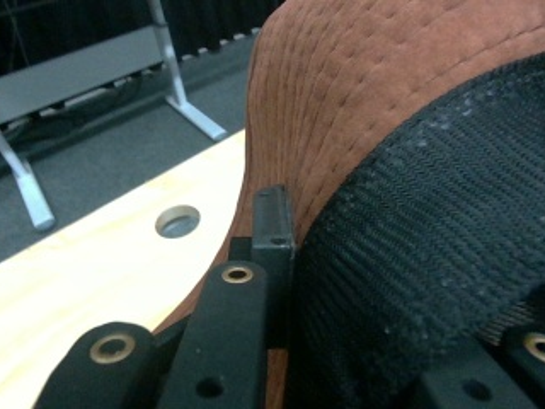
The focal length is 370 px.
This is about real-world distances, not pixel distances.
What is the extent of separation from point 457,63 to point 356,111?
0.022 metres

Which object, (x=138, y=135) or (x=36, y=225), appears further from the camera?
(x=138, y=135)

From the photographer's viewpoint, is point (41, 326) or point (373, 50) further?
point (41, 326)

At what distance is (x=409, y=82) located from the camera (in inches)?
3.13

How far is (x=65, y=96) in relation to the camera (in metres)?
1.478

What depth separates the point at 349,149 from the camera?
0.279 feet

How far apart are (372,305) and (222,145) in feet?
1.476

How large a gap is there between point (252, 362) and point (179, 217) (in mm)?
366

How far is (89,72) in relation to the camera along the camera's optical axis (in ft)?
4.878

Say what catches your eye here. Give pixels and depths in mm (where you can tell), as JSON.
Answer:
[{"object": "black inner band", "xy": [448, 222]}, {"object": "brown brim", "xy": [407, 84], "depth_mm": 80}]

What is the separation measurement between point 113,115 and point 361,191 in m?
1.998

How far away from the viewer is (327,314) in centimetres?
7.3

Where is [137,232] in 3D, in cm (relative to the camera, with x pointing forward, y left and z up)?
(39.3, 14.6, -3.0)

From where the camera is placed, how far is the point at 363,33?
0.090 m

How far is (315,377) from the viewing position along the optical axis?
0.245ft

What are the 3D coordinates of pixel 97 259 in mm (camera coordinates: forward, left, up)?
(370, 179, -57)

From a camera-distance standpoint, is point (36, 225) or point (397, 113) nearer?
point (397, 113)

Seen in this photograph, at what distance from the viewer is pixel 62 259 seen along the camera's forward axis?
0.373 meters
